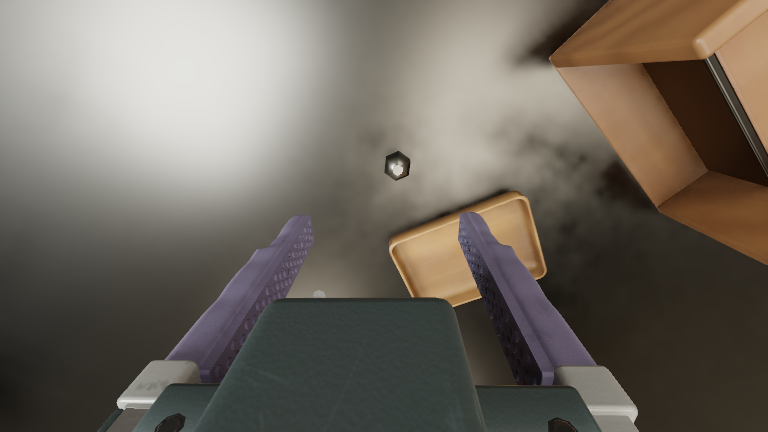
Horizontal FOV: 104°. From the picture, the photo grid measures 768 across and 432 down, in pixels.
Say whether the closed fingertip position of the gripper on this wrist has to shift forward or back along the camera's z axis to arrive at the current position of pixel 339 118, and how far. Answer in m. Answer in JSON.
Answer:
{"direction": "forward", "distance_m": 0.100}

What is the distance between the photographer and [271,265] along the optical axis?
0.394ft

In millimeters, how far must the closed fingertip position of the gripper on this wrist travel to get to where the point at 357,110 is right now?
140

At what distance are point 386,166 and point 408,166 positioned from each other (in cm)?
2.0

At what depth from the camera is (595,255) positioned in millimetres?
324

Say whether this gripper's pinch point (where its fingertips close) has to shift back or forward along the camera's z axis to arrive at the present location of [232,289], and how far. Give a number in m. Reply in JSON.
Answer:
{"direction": "back", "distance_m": 0.063}

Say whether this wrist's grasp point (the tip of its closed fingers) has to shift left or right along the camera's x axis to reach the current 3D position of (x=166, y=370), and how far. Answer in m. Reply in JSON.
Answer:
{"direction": "left", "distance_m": 0.053}

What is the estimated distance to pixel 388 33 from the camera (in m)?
0.241

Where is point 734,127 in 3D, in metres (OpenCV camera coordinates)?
(0.248, -0.063, 0.214)

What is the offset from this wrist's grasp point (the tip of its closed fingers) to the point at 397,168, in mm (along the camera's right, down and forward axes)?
(11, -48, 98)

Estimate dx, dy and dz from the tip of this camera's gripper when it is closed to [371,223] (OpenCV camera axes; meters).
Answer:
(-0.013, 0.001, 0.142)

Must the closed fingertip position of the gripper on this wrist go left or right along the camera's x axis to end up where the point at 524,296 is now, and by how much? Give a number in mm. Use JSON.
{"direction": "right", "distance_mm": 44}

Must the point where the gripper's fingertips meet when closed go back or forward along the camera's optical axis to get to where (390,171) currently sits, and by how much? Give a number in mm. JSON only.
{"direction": "forward", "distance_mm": 102}

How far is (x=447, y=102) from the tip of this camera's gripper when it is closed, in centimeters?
15.0

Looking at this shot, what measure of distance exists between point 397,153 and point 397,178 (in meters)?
0.022

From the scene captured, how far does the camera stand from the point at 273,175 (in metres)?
0.290

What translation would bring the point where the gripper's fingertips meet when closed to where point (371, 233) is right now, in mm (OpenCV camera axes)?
(-14, 12, 147)

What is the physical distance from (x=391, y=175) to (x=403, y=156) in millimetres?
20

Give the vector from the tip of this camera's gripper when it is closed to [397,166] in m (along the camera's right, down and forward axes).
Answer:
(0.011, -0.050, 0.097)

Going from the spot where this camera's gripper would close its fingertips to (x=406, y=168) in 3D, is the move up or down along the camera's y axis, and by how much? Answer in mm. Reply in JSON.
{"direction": "up", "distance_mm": 49}
